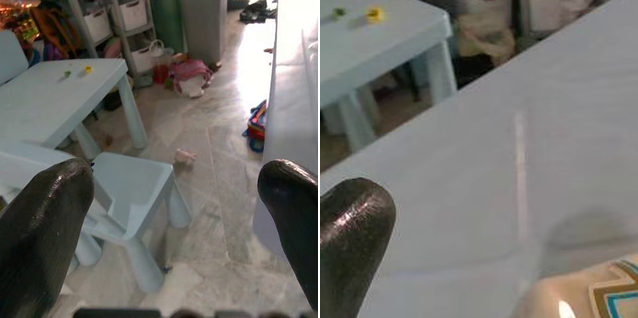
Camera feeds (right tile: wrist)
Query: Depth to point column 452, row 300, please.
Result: It's roughly 153 mm from the lens.
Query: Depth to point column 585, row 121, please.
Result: It's roughly 248 mm from the lens.
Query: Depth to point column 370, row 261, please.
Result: It's roughly 95 mm from the lens.
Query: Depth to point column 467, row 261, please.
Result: It's roughly 169 mm from the lens.
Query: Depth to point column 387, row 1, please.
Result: It's roughly 1080 mm from the lens.
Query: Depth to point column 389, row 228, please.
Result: It's roughly 104 mm from the lens.
